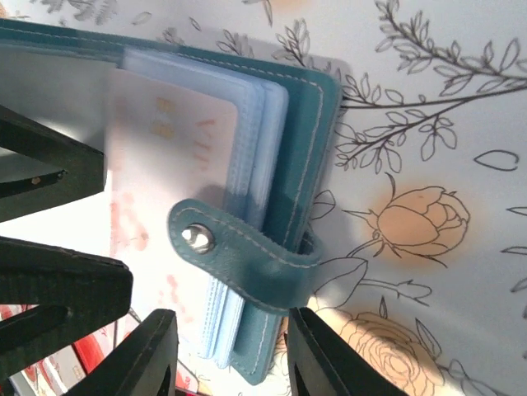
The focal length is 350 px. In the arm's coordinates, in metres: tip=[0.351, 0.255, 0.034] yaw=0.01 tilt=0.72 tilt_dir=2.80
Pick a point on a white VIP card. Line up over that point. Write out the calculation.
White VIP card: pixel (170, 129)
Where the gripper would land: (251, 317)
Error right in the picture ~ -0.028 m
Error up in the picture ~ 0.051 m
Picture right, in the arm's axes = (cos(yaw), sin(yaw)) = (cos(0.01), sin(0.01)) = (1.000, 0.010)
Picture up, in the arm's axes = (-sin(yaw), cos(yaw)) = (-0.010, 1.000)
Move = error right * picture right + error up * picture up = -0.028 * (1.000, 0.010) + 0.051 * (-0.010, 1.000) = (-0.029, 0.051) m
Goal = tip + move = (0.351, 0.255) + (-0.029, 0.051) = (0.322, 0.306) m
Length of the move = sqrt((-0.029)**2 + 0.051**2) = 0.059 m
Lined up before moving (within 0.02 m)? 0.059 >= 0.02, so no
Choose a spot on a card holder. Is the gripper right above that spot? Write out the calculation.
Card holder: pixel (268, 255)
Where the gripper would land: (251, 317)
Error right in the picture ~ 0.007 m
Error up in the picture ~ 0.021 m
Picture right, in the arm's axes = (cos(yaw), sin(yaw)) = (cos(0.01), sin(0.01)) = (1.000, 0.010)
Picture up, in the arm's axes = (-sin(yaw), cos(yaw)) = (-0.010, 1.000)
Move = error right * picture right + error up * picture up = 0.007 * (1.000, 0.010) + 0.021 * (-0.010, 1.000) = (0.007, 0.021) m
Goal = tip + move = (0.351, 0.255) + (0.007, 0.021) = (0.358, 0.276) m
Length of the move = sqrt(0.007**2 + 0.021**2) = 0.022 m
Lined up (within 0.02 m)? 0.022 >= 0.02, so no
